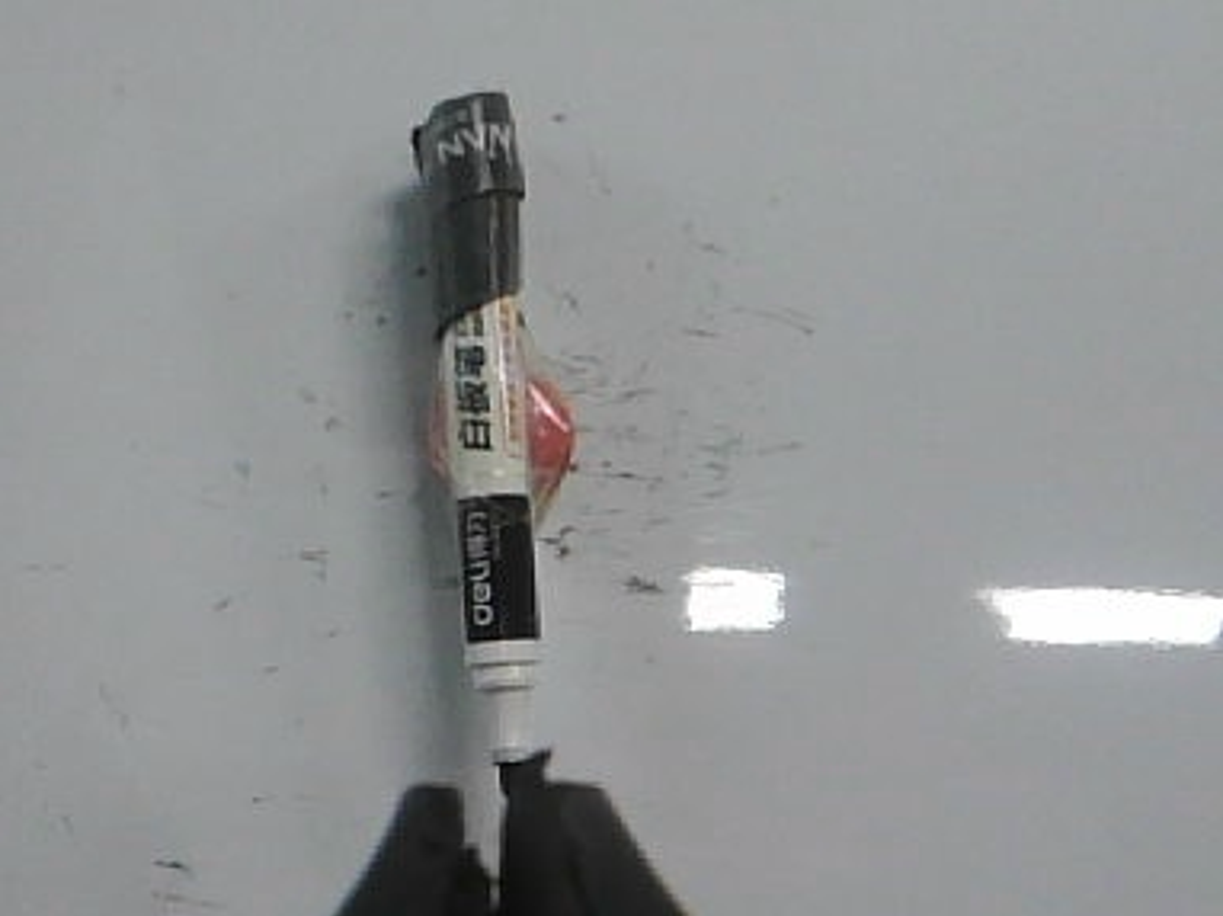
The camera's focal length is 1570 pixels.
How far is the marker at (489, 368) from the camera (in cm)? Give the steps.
Physical span ≈ 12.9 cm
Edges: (462, 98), (528, 758)
Span in pixels = √((528 - 462)² + (758 - 98)²) = 663 px
Distance from the camera = focal length · physical span / span in pixels = 1570 · 12.9 / 663 = 30.5 cm
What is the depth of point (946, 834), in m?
0.317
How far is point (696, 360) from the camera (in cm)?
32.5
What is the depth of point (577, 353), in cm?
32.6
